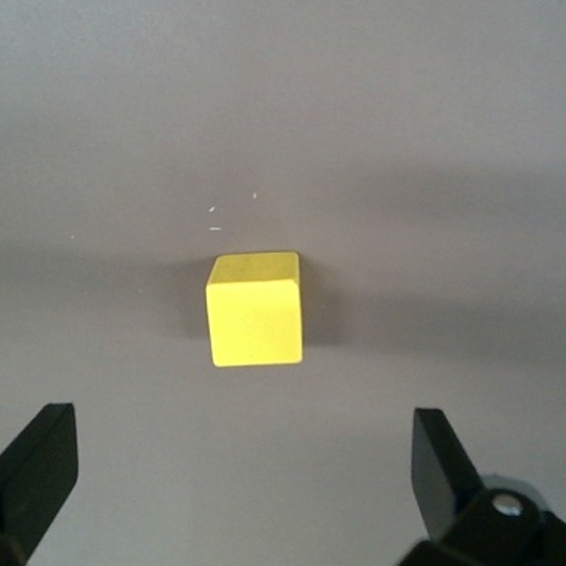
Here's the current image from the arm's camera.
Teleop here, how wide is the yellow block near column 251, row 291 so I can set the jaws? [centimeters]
5.0 centimeters
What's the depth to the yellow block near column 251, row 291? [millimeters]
304 millimeters
